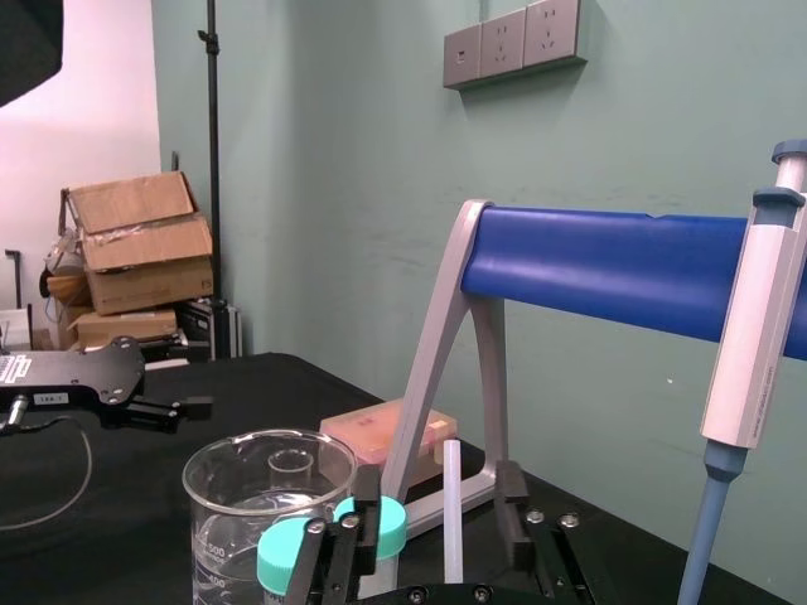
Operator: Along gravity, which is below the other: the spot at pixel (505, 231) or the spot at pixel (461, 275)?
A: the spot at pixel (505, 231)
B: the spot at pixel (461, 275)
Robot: B: the spot at pixel (461, 275)
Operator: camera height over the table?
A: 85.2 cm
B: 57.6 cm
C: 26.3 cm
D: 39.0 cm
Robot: C: 26.3 cm
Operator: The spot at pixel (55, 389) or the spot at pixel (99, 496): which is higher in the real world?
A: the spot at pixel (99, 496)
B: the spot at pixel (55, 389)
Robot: B: the spot at pixel (55, 389)
